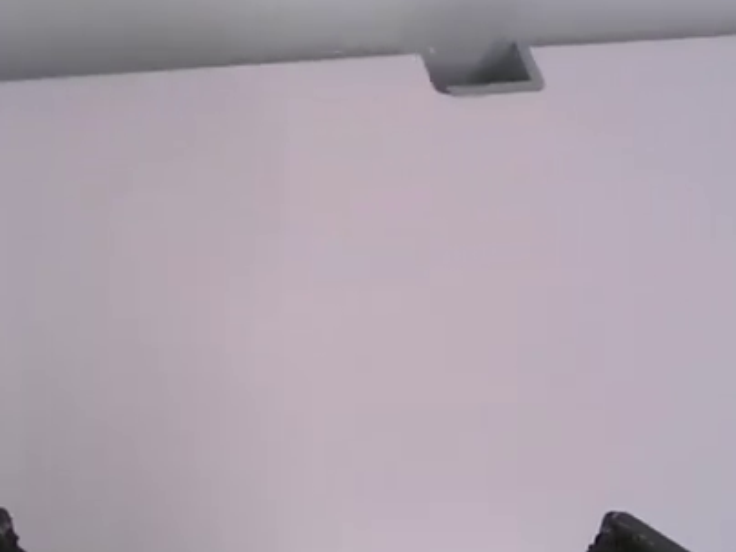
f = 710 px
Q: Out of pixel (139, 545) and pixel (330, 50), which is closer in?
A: Pixel (139, 545).
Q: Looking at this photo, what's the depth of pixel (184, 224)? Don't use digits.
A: Thirty-one centimetres.
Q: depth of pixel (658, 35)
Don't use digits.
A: Forty-eight centimetres.
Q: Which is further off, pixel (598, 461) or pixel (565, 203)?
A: Pixel (565, 203).
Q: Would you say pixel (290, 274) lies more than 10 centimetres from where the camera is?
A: Yes.
